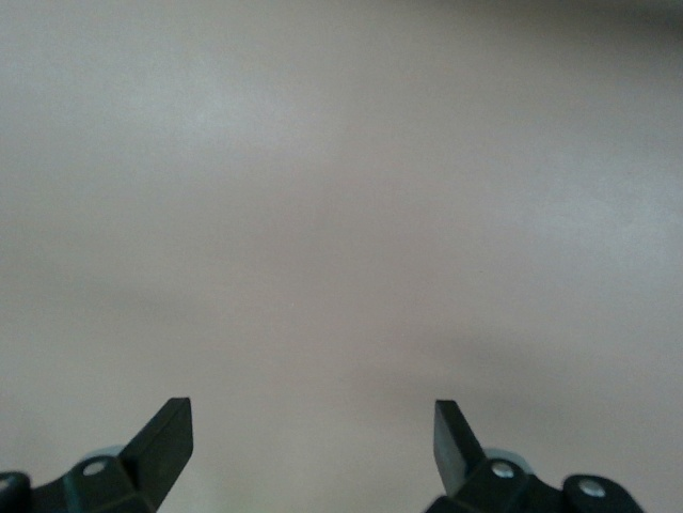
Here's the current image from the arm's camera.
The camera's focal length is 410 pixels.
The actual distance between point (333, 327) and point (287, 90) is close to 32.7 centimetres.
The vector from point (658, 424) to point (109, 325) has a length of 80.0 centimetres.
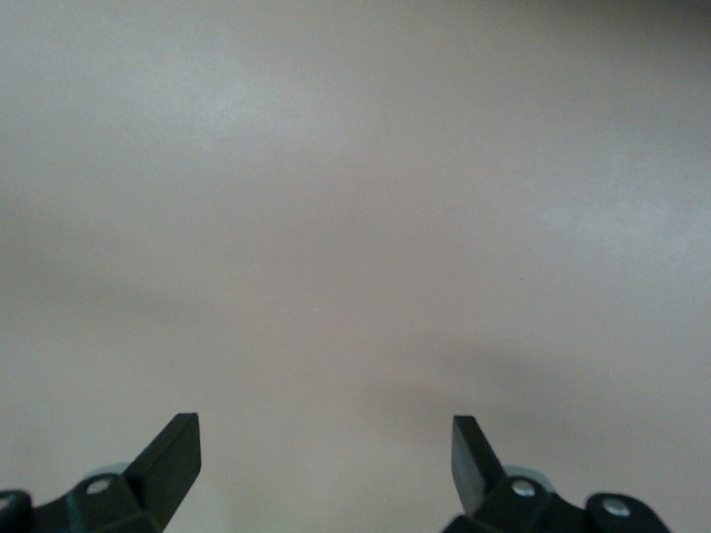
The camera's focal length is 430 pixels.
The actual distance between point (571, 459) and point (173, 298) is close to 57.0 centimetres.
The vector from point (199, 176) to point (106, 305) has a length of 21.5 centimetres.
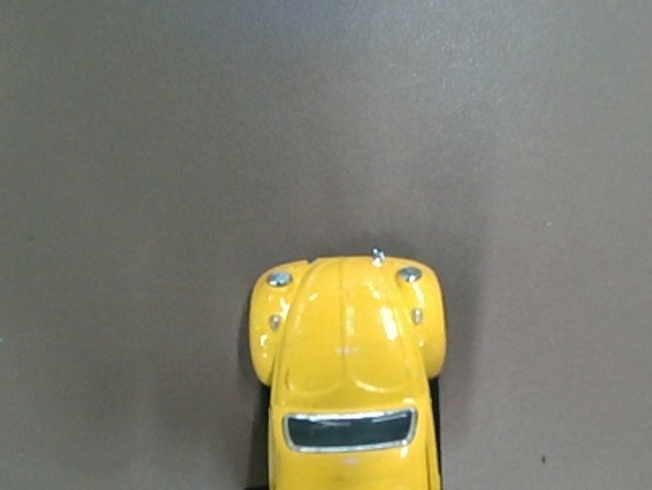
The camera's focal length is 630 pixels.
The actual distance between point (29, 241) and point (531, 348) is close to 13.6 centimetres.
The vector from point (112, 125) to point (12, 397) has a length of 7.4 centimetres.
